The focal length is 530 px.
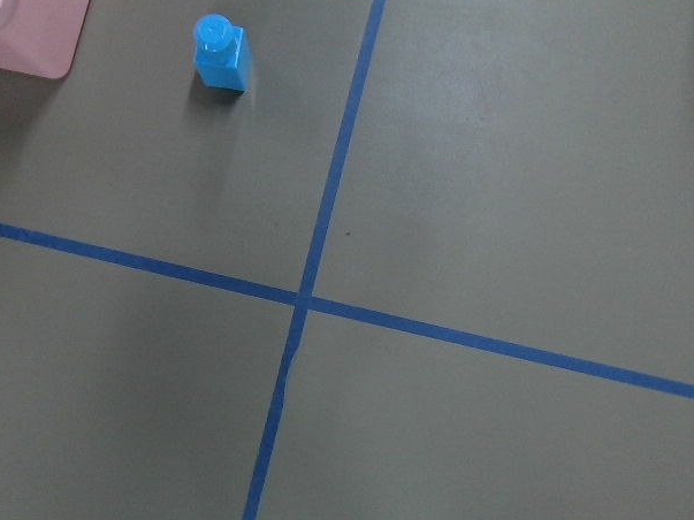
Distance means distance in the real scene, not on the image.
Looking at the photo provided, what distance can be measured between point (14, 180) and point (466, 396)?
0.373 meters

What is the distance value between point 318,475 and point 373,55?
12.58 inches

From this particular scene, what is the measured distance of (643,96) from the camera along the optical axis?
42.0cm

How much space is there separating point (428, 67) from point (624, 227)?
195 millimetres

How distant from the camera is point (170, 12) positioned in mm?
415

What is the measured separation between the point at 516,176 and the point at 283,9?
223 mm

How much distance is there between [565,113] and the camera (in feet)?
1.367

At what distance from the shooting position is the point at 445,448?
0.387 meters

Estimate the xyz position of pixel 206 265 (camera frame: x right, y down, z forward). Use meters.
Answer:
(-0.104, 0.004, 0.395)

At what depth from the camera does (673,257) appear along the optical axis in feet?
1.336

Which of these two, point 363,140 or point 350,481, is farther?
point 363,140

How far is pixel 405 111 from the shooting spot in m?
0.413

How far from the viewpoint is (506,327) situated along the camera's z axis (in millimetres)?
397

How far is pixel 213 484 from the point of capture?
1.243ft

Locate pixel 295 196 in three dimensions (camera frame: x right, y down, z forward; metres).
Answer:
(-0.039, -0.048, 0.403)

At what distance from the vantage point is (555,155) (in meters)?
0.413

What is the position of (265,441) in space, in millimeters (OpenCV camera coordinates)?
(-59, 131, 383)

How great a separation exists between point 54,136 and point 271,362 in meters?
0.237

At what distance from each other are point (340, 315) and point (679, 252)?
0.265 meters
